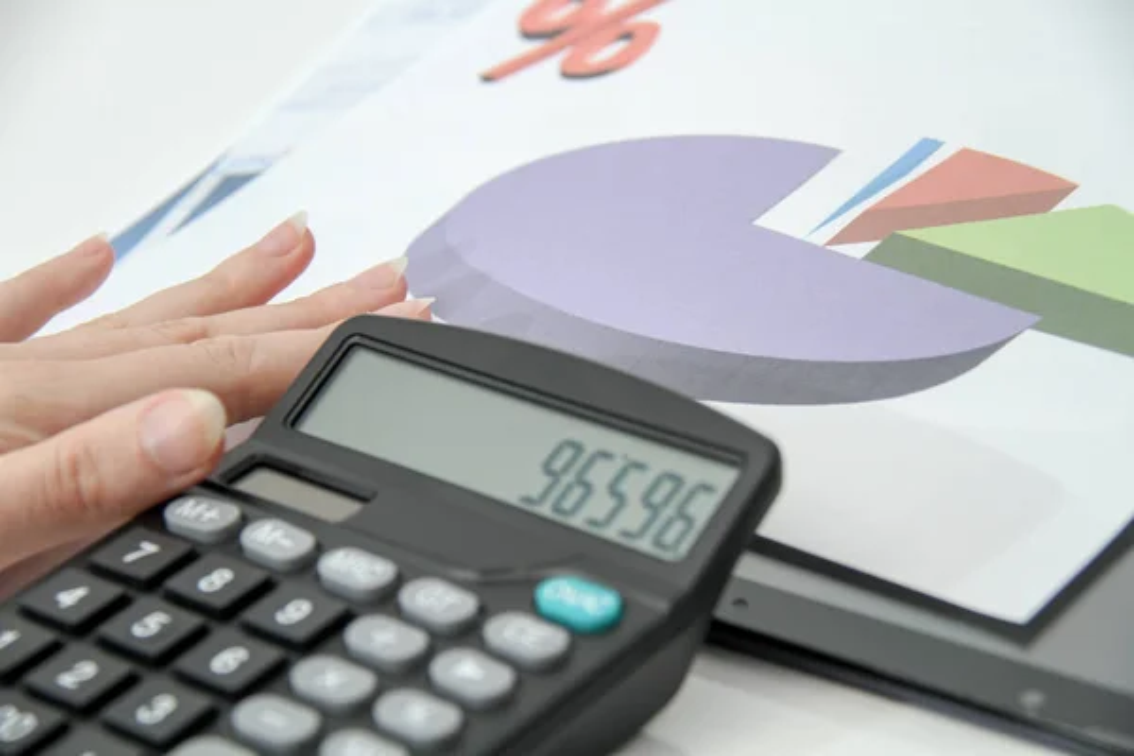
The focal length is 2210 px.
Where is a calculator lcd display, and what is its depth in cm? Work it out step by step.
Pixel: (518, 454)
Edges: (322, 390), (715, 511)
Size in pixels = √((715 − 322)² + (511 − 390)²) = 411 px
Physical size ≈ 8.7 cm
Depth = focal length × physical size / size in pixels = 2210 × 8.7 / 411 = 46.8 cm
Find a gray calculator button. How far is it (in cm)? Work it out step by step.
Pixel: (471, 677)
Edges: (429, 666), (515, 687)
Size in pixels = √((515 − 429)² + (687 − 666)²) = 89 px
Physical size ≈ 1.6 cm
Depth = focal length × physical size / size in pixels = 2210 × 1.6 / 89 = 39.7 cm
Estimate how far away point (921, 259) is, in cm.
56.8
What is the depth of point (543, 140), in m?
0.647
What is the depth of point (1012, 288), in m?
0.555
